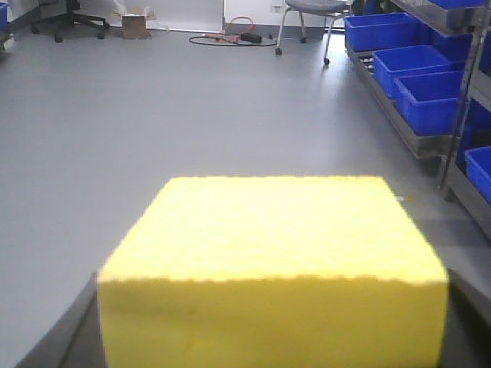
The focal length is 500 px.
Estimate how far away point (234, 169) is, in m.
2.262
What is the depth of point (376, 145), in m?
2.548
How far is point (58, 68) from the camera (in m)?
3.376
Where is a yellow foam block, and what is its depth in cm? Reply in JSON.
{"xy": [272, 248], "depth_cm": 8.1}
